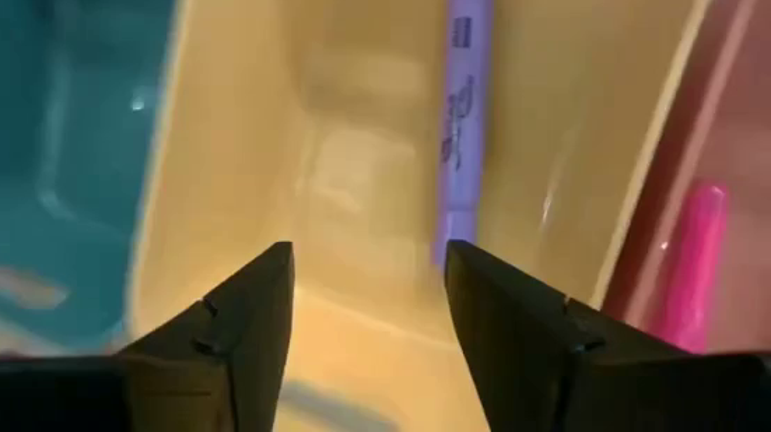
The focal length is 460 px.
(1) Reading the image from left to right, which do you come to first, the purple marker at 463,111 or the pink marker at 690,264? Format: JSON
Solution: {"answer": "the purple marker"}
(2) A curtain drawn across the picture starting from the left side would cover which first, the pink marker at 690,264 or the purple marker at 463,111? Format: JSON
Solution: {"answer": "the purple marker"}
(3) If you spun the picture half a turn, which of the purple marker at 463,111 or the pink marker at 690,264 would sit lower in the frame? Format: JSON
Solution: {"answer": "the purple marker"}
